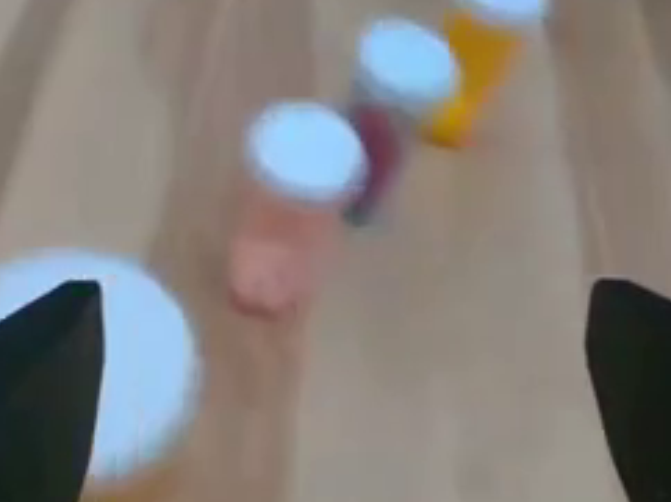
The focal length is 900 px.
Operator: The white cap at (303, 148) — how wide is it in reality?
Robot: roughly 1.0 inches
